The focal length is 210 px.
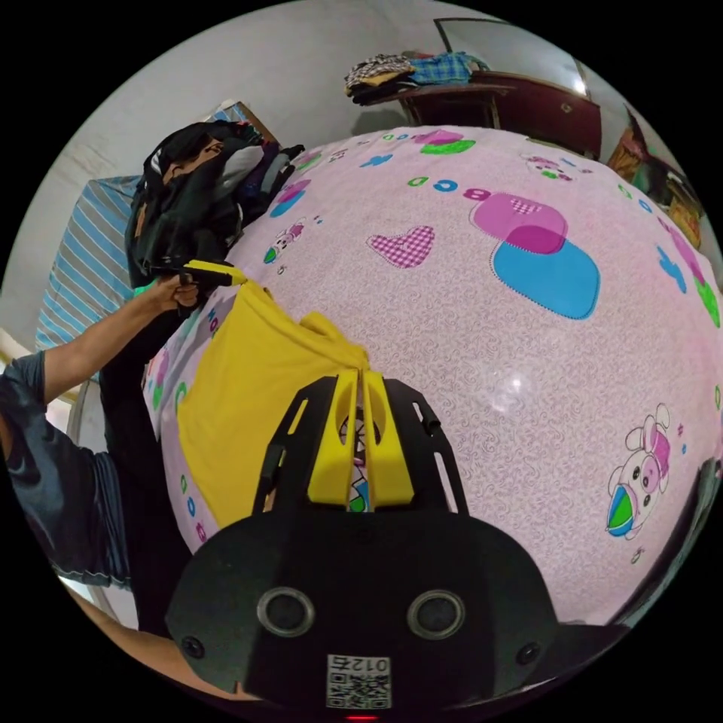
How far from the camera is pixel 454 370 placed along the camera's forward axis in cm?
16.8

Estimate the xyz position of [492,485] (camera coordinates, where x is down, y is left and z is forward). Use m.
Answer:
(0.089, -0.101, 0.128)

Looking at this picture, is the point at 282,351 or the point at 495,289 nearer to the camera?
the point at 495,289

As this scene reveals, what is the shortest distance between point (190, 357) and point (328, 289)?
41.5cm

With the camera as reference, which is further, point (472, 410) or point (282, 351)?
point (282, 351)

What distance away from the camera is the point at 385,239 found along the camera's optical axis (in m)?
0.25

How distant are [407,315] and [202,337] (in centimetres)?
46.9

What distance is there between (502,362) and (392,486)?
0.15 metres

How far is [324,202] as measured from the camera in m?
0.36

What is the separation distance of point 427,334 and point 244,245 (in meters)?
0.58

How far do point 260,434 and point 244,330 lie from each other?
156 mm

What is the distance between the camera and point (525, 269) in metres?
0.16

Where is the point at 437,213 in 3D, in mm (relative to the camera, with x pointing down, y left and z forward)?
(-206, -104, 226)

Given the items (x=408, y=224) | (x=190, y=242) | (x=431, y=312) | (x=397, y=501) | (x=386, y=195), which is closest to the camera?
(x=397, y=501)

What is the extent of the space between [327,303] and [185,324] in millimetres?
569

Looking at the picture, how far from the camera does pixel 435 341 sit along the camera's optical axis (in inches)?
7.21

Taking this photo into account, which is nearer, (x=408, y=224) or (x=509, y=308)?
(x=509, y=308)

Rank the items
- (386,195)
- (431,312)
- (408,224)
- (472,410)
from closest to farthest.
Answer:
(472,410), (431,312), (408,224), (386,195)

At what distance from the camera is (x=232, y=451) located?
23.6 centimetres

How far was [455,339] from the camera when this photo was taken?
175 mm

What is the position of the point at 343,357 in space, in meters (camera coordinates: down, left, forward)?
(-0.011, 0.015, 0.204)

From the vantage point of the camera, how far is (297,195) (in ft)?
1.48

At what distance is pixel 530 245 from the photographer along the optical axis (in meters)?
0.16
